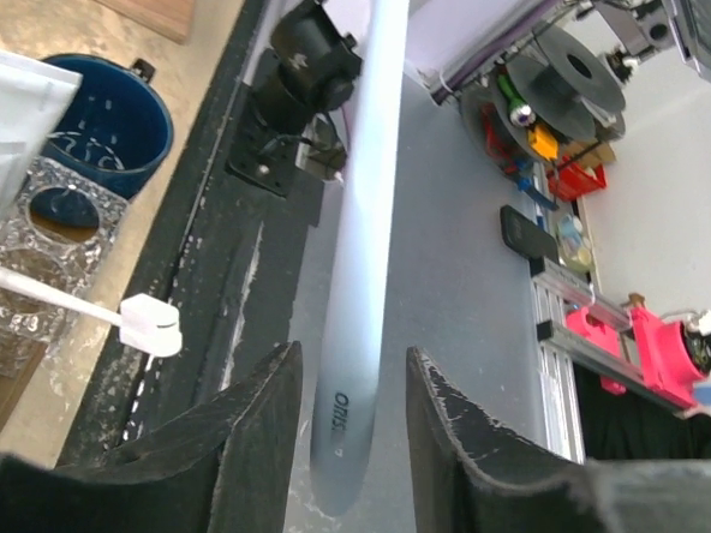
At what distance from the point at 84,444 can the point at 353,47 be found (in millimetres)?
380

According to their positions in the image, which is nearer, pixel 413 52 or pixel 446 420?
pixel 446 420

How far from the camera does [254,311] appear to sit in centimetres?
47.0

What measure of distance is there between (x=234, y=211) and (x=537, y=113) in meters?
0.531

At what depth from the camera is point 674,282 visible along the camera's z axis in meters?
2.460

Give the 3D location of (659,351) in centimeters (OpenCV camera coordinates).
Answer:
(55.8, 15.5, 91.7)

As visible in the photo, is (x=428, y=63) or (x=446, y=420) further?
(x=428, y=63)

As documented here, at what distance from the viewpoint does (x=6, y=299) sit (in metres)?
0.266

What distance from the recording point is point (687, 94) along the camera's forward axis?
8.950 ft

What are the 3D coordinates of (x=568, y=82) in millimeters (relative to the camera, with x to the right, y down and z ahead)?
(325, -281, 772)

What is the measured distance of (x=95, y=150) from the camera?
0.399 m

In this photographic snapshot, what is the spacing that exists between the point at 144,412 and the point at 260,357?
0.104m

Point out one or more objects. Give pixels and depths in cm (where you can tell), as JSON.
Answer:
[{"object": "tray", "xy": [6, 395], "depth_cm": 31.7}, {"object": "held brush", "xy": [362, 219]}, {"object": "laid brush", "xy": [69, 297], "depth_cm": 27.2}]

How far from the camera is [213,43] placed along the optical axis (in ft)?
1.914

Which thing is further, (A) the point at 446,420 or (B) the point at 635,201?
(B) the point at 635,201

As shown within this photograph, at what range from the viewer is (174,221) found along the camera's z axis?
0.467 meters

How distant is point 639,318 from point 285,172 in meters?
0.763

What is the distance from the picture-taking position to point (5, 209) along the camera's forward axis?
256 mm
